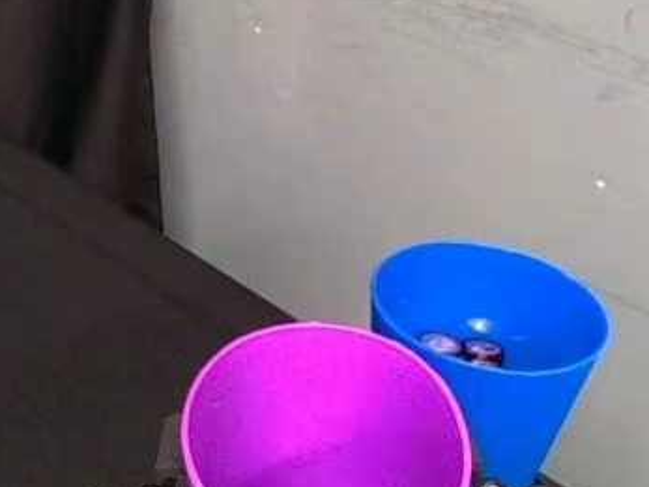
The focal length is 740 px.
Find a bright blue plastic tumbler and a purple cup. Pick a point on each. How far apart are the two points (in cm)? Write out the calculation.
Bright blue plastic tumbler: pixel (455, 291), depth ~ 23.0 cm
Purple cup: pixel (326, 441), depth ~ 16.1 cm
Gap across the image ~ 5.2 cm
Depth gap = 23.0 - 16.1 = 6.9 cm
Total distance = sqrt(gap across the image**2 + depth gap**2) = sqrt(5.2**2 + 6.9**2) = 8.6 cm
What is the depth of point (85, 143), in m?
0.941
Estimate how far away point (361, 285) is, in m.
0.823
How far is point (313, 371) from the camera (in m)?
0.157
